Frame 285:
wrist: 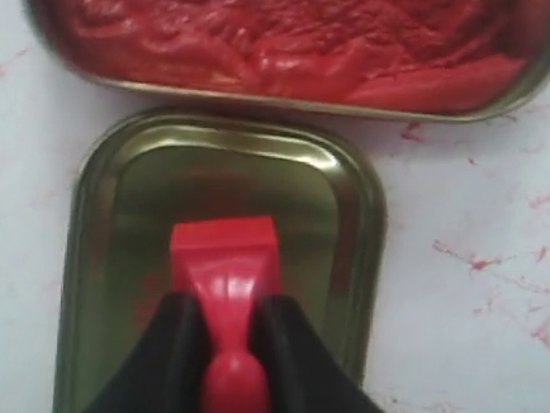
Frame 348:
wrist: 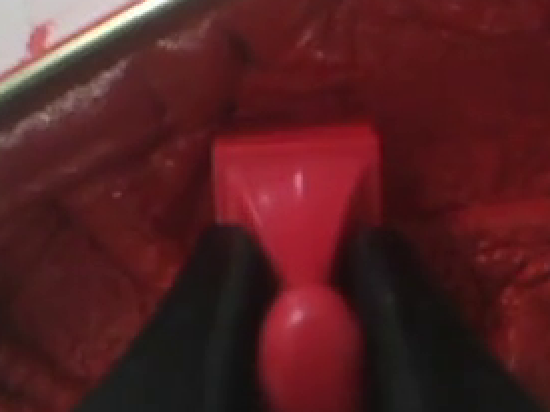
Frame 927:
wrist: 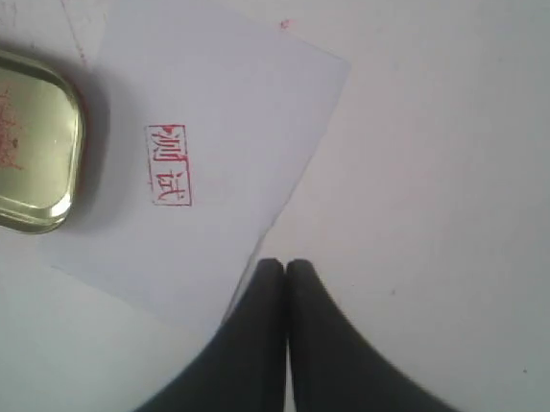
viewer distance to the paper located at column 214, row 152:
22.2 cm
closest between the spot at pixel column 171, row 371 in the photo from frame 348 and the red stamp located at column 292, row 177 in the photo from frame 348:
the spot at pixel column 171, row 371 in the photo from frame 348
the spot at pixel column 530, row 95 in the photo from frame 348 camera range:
12.7 cm
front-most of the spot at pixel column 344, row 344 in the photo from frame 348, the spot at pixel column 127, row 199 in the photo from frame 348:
the spot at pixel column 344, row 344 in the photo from frame 348
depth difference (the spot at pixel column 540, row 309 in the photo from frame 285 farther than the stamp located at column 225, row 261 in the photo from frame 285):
7.5 cm
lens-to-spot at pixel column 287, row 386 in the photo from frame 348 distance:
10.1 cm
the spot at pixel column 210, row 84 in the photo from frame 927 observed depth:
21.4 cm
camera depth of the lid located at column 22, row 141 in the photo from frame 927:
23.4 cm
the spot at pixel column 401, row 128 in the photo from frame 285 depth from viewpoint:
17.9 cm
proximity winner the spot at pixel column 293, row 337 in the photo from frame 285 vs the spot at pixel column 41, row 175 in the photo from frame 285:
the spot at pixel column 293, row 337 in the photo from frame 285
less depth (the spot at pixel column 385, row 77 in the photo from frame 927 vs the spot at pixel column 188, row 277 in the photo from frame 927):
the spot at pixel column 385, row 77 in the photo from frame 927
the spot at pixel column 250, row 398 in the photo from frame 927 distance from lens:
6.6 cm
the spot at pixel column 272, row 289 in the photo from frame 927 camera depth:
9.9 cm
